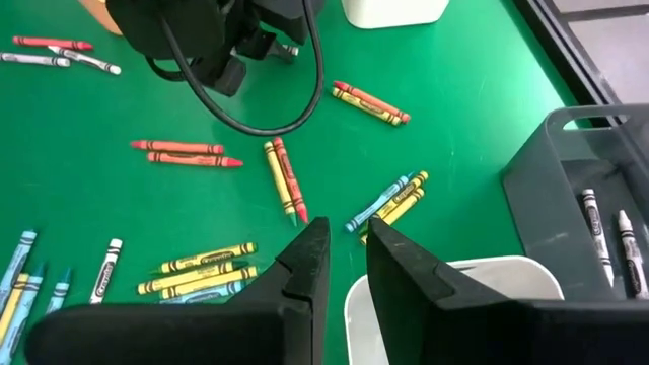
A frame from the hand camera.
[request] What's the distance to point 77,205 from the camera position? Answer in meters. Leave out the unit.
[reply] 0.300
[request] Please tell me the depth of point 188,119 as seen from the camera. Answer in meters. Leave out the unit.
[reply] 0.343
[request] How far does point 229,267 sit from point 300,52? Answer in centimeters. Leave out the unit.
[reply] 25.3
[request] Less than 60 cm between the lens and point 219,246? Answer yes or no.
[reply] yes
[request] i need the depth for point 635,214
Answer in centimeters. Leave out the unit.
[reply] 30.8
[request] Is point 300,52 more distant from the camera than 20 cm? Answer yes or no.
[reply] yes
